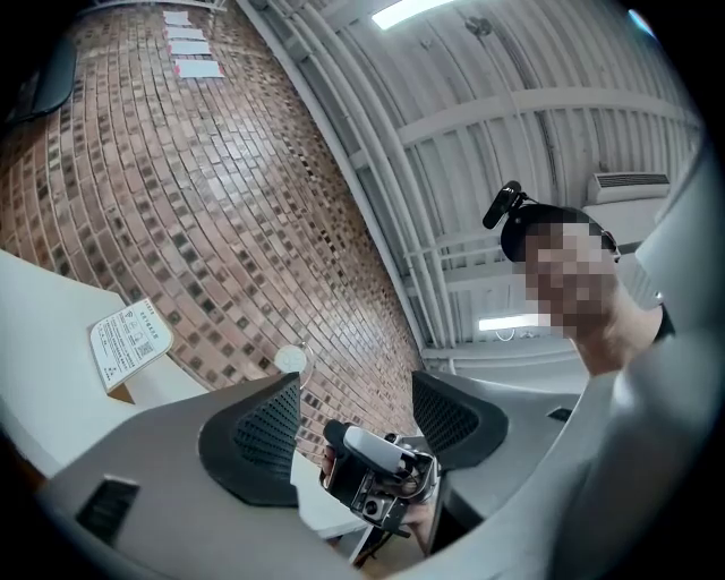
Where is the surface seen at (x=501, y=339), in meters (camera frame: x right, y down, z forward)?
(2.344, 0.860, 2.254)

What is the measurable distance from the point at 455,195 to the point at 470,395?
82.38 inches

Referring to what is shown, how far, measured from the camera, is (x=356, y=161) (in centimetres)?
148.2

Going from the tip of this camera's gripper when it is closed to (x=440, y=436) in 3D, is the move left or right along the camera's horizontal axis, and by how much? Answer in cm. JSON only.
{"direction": "right", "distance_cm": 3.0}

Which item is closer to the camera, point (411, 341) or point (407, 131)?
point (407, 131)

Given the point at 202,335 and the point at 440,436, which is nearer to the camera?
the point at 440,436

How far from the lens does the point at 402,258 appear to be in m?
2.32

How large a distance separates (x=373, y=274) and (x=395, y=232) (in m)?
0.88

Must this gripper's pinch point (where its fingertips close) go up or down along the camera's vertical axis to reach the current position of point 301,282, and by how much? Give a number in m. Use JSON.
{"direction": "up", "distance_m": 0.076}

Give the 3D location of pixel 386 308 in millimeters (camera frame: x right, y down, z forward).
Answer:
(295, 223, 1712)

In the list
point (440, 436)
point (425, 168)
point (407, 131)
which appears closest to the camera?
point (440, 436)

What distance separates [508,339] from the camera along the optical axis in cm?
219.6

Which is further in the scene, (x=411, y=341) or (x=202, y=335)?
(x=411, y=341)

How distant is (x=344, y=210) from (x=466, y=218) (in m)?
1.36

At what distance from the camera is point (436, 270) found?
5.724ft

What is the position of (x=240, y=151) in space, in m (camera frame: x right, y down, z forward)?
(-0.594, -0.691, 0.631)

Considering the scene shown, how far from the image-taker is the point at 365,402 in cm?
123.0

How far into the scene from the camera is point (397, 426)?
5.460 feet

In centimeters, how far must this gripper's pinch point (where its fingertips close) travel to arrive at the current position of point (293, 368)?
63.4

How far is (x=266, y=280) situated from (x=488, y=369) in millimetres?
3434

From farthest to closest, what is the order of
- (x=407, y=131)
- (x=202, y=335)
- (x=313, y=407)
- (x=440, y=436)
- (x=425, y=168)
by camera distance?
(x=425, y=168) → (x=407, y=131) → (x=313, y=407) → (x=202, y=335) → (x=440, y=436)

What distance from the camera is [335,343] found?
41.70 inches

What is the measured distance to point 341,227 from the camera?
1.26 metres

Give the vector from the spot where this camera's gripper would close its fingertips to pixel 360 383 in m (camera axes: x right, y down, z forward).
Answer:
(0.016, 0.691, 1.104)

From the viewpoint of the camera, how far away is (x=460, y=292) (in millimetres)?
2266

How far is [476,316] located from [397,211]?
2.08 m

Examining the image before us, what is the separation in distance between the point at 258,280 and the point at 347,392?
3.048 ft
